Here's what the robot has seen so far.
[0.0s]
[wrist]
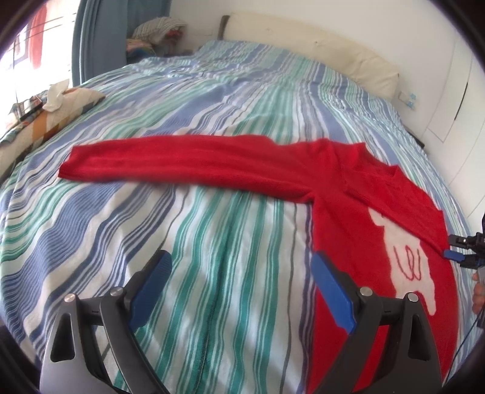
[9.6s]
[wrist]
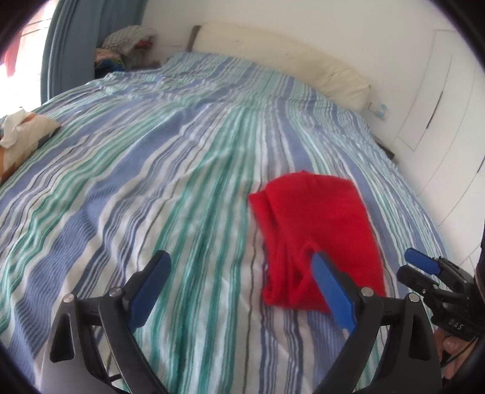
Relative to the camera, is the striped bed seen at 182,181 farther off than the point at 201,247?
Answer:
yes
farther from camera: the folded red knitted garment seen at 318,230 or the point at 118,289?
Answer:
the folded red knitted garment seen at 318,230
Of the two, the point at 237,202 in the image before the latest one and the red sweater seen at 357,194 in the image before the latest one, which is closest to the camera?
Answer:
the point at 237,202 in the image before the latest one
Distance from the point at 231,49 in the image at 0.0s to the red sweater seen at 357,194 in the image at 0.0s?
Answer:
about 1473 mm
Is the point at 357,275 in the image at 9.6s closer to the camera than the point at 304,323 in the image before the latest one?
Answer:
no
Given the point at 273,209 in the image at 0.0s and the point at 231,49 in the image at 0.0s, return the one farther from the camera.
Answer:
the point at 231,49 in the image at 0.0s
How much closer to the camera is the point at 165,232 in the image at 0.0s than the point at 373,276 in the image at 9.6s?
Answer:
25 mm
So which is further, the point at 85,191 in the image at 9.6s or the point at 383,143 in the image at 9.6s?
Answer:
the point at 383,143 in the image at 9.6s
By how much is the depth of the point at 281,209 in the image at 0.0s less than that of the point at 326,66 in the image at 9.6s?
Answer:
952 mm
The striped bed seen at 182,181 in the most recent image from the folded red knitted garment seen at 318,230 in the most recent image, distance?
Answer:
about 192 mm
